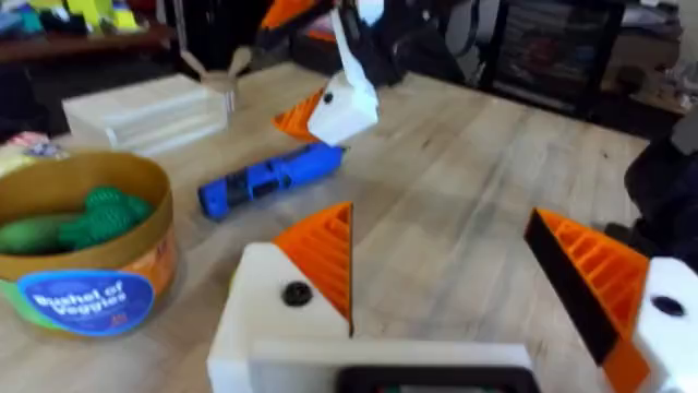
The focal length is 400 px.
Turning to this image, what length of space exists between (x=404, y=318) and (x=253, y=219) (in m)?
0.20

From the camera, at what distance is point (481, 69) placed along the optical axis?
1.84 meters

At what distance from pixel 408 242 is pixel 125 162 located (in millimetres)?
301

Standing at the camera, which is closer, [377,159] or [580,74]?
[377,159]

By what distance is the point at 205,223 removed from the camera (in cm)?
44.8

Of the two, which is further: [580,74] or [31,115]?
[580,74]

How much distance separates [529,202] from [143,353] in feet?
1.64

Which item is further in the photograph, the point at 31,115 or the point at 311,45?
the point at 31,115

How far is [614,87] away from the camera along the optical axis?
5.320ft

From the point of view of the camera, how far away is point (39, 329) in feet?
1.06

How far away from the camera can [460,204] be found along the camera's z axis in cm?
53.4

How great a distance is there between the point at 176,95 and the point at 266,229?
0.29 meters

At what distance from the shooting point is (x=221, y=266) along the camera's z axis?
0.40 meters

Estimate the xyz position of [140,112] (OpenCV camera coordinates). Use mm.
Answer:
(-282, -120, 543)

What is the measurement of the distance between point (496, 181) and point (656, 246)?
25.9 cm

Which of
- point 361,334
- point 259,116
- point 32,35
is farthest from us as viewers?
point 32,35

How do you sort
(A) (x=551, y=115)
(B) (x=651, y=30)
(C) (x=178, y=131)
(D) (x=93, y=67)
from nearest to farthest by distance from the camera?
(C) (x=178, y=131)
(A) (x=551, y=115)
(B) (x=651, y=30)
(D) (x=93, y=67)

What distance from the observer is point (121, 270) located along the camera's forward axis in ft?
0.93

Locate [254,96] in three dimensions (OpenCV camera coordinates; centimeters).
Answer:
(-17.6, -20.0, 76.4)

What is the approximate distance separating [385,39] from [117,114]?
0.39 meters

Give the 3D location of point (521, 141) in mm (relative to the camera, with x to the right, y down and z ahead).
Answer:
(324, -109, 731)

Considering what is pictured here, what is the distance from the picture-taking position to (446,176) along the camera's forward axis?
0.59 metres

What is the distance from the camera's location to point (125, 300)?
0.988ft
